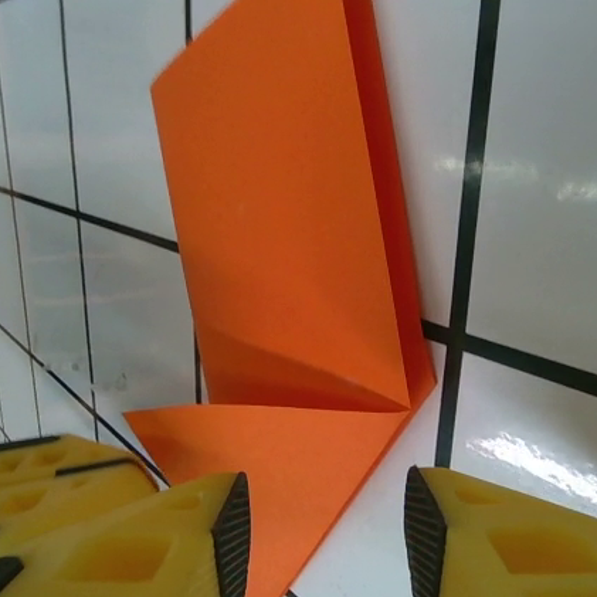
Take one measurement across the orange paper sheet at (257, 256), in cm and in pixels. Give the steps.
Real size ≈ 14.7 cm
Edges: (218, 17), (307, 558)
Size in the image = √((307 - 218)² + (558 - 17)²) = 548 px
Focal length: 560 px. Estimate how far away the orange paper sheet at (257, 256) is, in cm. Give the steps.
Depth = focal length × real size / size in the image = 560 × 14.7 / 548 = 15.0 cm
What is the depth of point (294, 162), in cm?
13.4
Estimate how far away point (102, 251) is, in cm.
23.9
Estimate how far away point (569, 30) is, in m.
0.09
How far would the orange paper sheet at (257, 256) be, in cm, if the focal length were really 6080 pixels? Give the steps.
Depth = focal length × real size / size in the image = 6080 × 14.7 / 548 = 163.1 cm
